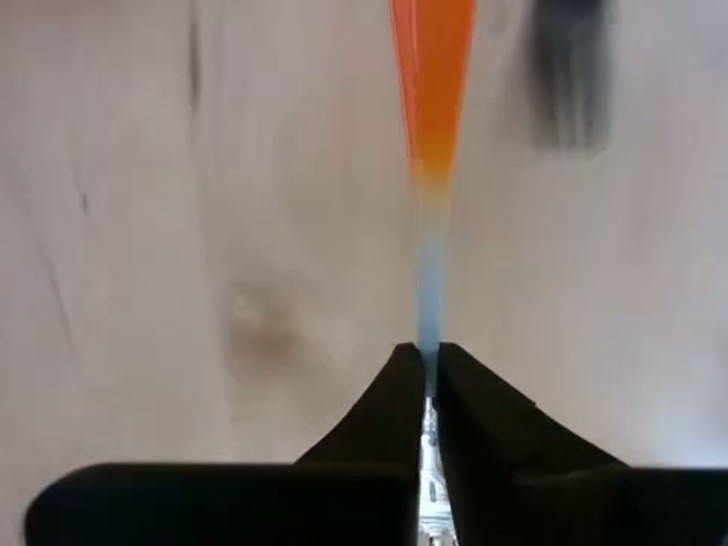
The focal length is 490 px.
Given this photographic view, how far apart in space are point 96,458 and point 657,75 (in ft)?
0.76

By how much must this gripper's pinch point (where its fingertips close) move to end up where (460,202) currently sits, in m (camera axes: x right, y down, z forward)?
(0.018, -0.043, 0.050)

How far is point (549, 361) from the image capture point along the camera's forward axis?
18.3 cm

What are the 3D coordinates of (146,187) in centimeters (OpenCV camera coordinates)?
(-6.5, -2.6, 14.8)

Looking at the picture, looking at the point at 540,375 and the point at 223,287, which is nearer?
the point at 223,287

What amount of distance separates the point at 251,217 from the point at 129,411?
0.271 ft

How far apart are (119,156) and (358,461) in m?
0.12

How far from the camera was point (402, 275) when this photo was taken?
0.544 feet

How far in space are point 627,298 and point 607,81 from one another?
0.253 feet

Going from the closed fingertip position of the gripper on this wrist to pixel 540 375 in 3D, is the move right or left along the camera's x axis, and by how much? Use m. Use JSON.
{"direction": "right", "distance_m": 0.054}

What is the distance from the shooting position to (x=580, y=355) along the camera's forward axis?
18.4cm

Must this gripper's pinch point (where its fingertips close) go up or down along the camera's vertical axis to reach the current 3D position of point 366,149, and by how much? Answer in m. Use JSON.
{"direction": "up", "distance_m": 0.058}

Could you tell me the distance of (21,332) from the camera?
160mm

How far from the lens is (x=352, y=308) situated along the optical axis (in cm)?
16.8

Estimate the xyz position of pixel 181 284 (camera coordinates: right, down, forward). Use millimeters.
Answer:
(-59, 4, 159)

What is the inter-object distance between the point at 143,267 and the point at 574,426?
6.75 inches

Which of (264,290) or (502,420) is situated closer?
(502,420)

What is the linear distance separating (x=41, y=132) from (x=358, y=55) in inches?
3.64

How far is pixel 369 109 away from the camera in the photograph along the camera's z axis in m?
0.15

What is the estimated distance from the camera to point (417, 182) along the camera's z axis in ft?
0.51

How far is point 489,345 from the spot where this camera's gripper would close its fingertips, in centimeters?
7.6

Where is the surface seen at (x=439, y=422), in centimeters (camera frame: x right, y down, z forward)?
(1.4, 2.8, 9.0)

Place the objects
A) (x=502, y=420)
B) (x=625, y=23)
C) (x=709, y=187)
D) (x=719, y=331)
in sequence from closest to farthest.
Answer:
1. (x=502, y=420)
2. (x=625, y=23)
3. (x=709, y=187)
4. (x=719, y=331)

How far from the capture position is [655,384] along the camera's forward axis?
192mm

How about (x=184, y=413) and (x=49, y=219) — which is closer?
(x=49, y=219)

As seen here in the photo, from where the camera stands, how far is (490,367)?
0.18m

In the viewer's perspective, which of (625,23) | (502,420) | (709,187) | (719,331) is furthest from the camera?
(719,331)
